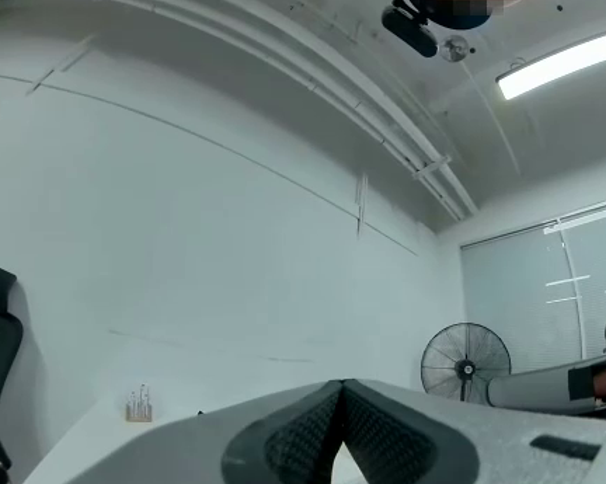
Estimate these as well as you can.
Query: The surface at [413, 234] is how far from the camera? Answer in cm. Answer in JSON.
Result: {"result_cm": 204}
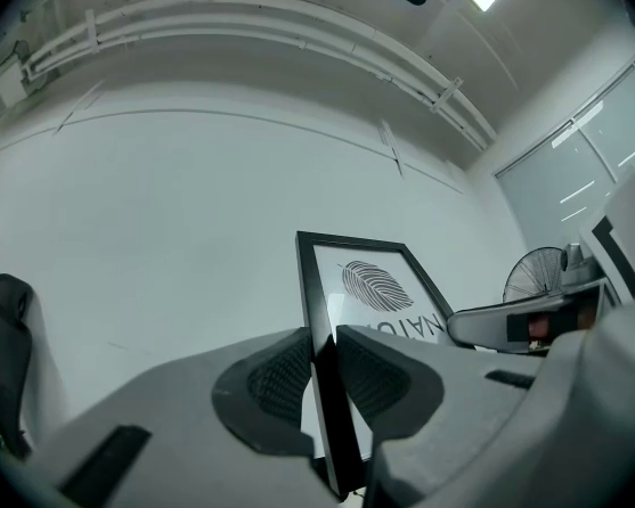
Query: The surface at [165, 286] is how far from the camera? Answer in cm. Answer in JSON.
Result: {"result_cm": 42}
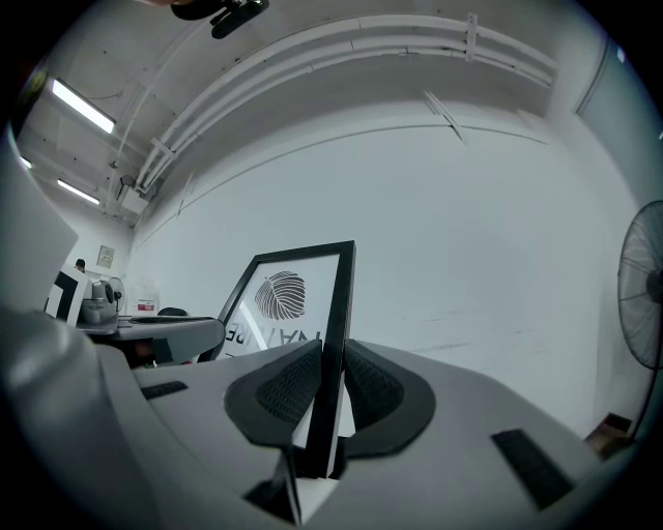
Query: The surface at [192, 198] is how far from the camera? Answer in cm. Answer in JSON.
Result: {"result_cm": 122}
